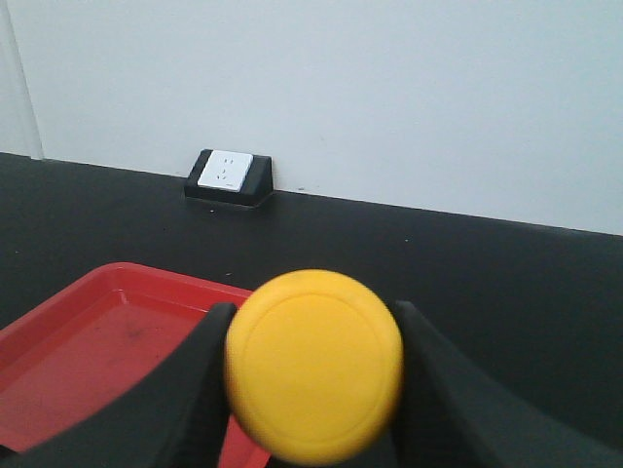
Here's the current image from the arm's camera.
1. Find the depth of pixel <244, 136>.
36.6 inches
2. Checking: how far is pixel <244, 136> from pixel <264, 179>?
3.8 inches
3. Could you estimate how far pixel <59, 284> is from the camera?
26.0 inches
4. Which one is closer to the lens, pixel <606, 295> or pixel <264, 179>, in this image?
pixel <606, 295>
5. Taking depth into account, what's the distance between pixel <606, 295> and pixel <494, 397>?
26.0 inches
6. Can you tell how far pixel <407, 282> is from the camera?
26.0 inches
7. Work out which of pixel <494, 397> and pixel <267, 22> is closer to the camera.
pixel <494, 397>
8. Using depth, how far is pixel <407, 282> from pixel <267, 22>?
19.4 inches
